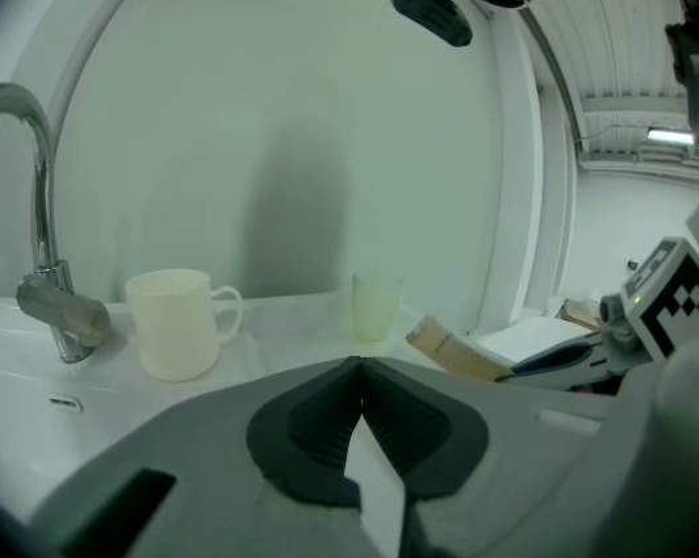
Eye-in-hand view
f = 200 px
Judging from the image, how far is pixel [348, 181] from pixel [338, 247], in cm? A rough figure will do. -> About 15 centimeters apart.
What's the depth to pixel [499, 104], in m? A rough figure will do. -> The camera is 0.64 meters from pixel [499, 104].
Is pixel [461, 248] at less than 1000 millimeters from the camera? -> Yes.
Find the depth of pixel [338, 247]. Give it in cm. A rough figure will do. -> Maybe 45 centimeters.
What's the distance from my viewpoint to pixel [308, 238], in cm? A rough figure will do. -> Roughly 41 centimeters.
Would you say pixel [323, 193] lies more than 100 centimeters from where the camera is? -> No.
